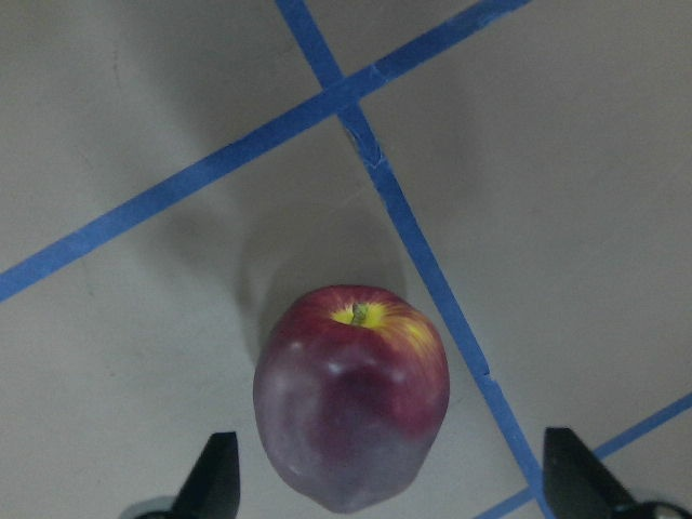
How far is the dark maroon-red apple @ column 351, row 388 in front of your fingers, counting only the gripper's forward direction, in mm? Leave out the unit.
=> 23
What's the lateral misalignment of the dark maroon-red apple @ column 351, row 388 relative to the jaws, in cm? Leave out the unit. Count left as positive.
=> +1
